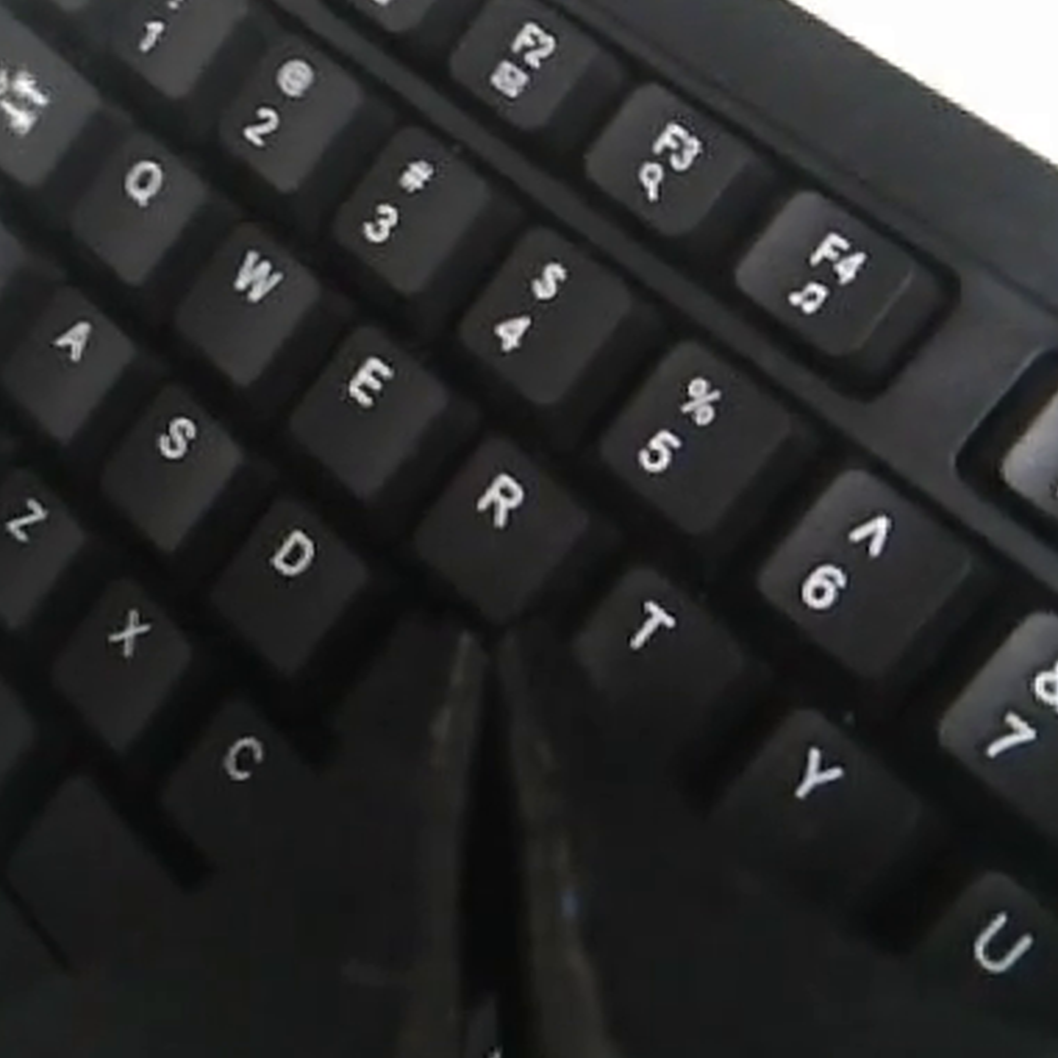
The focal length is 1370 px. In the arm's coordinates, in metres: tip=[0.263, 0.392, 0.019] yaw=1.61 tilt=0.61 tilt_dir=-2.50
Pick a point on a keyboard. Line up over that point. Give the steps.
Keyboard: pixel (356, 240)
Going straight down, the gripper lands at: (526, 784)
Offset right in the picture ≈ -0.019 m
Offset up in the picture ≈ 0.055 m
Picture right, in the arm's axes = (cos(yaw), sin(yaw)) = (cos(1.61), sin(1.61)) = (-0.039, 0.999)
Picture up, in the arm's axes = (-sin(yaw), cos(yaw)) = (-0.999, -0.039)
Move = offset right × picture right + offset up × picture up = -0.019 × (-0.039, 0.999) + 0.055 × (-0.999, -0.039) = (-0.054, -0.021) m
New position = tip + move = (0.263, 0.392) + (-0.054, -0.021) = (0.209, 0.371) m
Distance to move = √((-0.054)² + (-0.021)²) = 0.058 m
Lined up before moving (within 0.02 m)? 0.058 ≥ 0.02, so no
